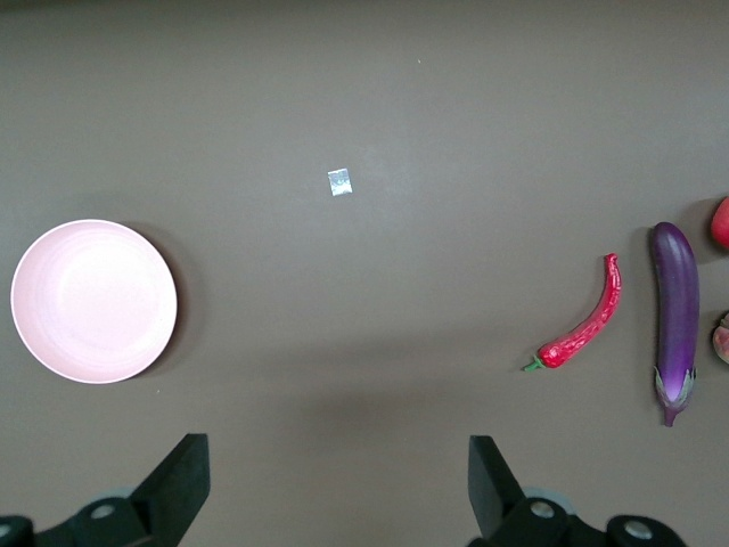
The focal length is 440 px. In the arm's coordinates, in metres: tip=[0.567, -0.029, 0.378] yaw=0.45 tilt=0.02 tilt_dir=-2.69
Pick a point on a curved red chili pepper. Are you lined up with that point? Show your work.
Curved red chili pepper: pixel (558, 352)
Where the gripper would land: (365, 301)
Error right in the image: about 0.232 m
Error up in the image: about -0.063 m
Image right, in the arm's axes = (cos(yaw), sin(yaw)) = (cos(0.45), sin(0.45)) = (0.900, 0.435)
Image up, in the arm's axes = (-sin(yaw), cos(yaw)) = (-0.435, 0.900)
Move = error right * image right + error up * image up = 0.232 * (0.900, 0.435) + (-0.063) * (-0.435, 0.900) = (0.236, 0.044) m
New position = tip + move = (0.567, -0.029) + (0.236, 0.044) = (0.803, 0.015) m
Length of the move = sqrt(0.236^2 + 0.044^2) = 0.240 m
Lined up (within 0.02 m)? 0.240 >= 0.02, so no
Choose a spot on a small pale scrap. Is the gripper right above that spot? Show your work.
Small pale scrap: pixel (340, 182)
Where the gripper would land: (365, 301)
Error right in the image: about -0.028 m
Error up in the image: about 0.146 m
Image right, in the arm's axes = (cos(yaw), sin(yaw)) = (cos(0.45), sin(0.45)) = (0.900, 0.435)
Image up, in the arm's axes = (-sin(yaw), cos(yaw)) = (-0.435, 0.900)
Move = error right * image right + error up * image up = -0.028 * (0.900, 0.435) + 0.146 * (-0.435, 0.900) = (-0.089, 0.119) m
New position = tip + move = (0.567, -0.029) + (-0.089, 0.119) = (0.478, 0.090) m
Length of the move = sqrt((-0.089)^2 + 0.119^2) = 0.149 m
Lined up (within 0.02 m)? 0.149 >= 0.02, so no
